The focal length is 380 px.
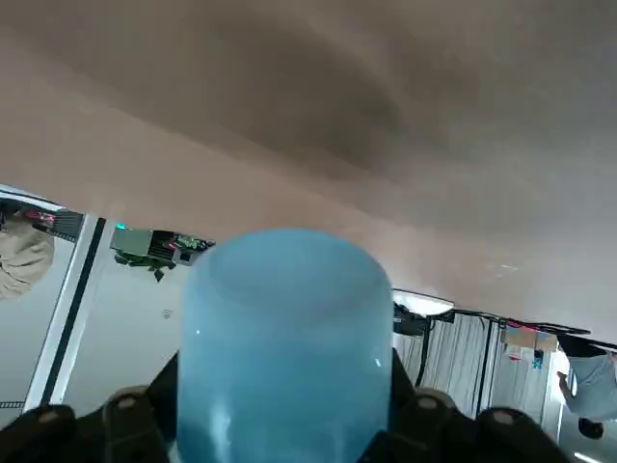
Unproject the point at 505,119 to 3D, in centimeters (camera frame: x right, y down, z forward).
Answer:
(4.0, -2.4, 7.5)

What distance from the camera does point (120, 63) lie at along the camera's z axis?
86 millimetres

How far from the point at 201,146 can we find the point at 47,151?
123 millimetres

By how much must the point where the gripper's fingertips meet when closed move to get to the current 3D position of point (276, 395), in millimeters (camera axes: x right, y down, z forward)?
(1, -17, -76)

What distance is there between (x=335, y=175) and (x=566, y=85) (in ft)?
0.27

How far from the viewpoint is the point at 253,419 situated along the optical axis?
8.1 centimetres

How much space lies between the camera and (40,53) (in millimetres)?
93

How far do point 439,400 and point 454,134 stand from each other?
70 millimetres

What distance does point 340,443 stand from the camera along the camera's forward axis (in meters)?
0.09

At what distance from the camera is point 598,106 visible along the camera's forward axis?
0.215 ft

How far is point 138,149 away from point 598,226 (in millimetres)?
176

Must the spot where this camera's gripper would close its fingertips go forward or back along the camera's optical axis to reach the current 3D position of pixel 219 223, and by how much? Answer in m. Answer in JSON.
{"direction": "forward", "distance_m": 0.205}

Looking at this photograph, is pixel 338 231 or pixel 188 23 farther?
pixel 338 231

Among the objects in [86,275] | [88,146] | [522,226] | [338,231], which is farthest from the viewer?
[86,275]

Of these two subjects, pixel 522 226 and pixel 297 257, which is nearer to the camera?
pixel 297 257

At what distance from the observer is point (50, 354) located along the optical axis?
19.10 inches

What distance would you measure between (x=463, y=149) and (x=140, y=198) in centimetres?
27.0

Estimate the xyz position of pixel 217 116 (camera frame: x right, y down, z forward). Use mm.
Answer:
(-26, -34, 106)

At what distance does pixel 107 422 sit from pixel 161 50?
0.09m

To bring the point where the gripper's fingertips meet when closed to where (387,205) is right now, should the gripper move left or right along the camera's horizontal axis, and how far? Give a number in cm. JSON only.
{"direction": "right", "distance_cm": 4.1}

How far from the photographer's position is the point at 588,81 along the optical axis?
60 millimetres

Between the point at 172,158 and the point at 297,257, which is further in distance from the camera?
the point at 172,158

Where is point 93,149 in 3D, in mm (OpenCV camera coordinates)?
(-100, -41, 172)

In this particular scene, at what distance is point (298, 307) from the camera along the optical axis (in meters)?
0.08

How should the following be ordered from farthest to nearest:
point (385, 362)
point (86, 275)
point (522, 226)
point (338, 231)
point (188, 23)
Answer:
1. point (86, 275)
2. point (338, 231)
3. point (522, 226)
4. point (385, 362)
5. point (188, 23)

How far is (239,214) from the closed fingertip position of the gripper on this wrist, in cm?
14.9

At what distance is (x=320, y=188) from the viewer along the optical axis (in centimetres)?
15.7
